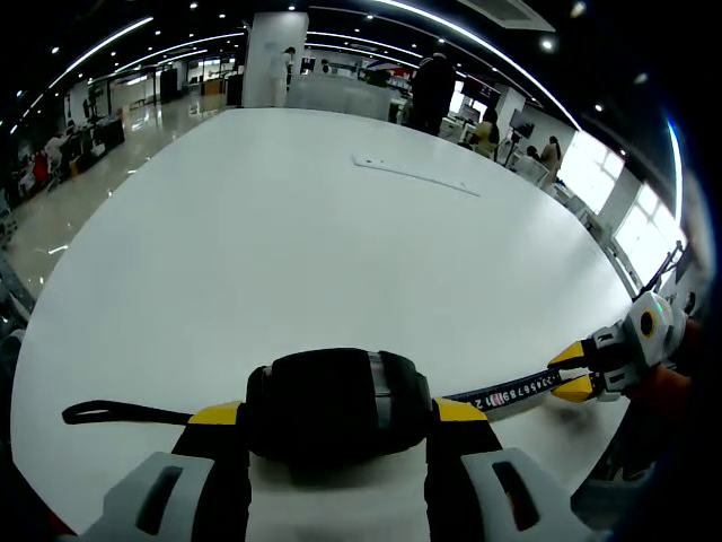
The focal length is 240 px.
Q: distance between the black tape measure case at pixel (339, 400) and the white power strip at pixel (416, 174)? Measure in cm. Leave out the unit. 46.9
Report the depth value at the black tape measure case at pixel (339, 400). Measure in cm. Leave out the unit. 7.0
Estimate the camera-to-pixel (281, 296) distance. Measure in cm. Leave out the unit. 19.1
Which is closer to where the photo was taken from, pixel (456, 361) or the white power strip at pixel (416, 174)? pixel (456, 361)
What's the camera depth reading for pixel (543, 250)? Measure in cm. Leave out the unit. 38.5
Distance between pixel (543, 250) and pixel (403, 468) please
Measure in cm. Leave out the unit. 50.8
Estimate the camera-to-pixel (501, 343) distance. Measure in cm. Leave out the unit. 20.4
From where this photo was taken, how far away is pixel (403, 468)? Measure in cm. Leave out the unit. 12.3
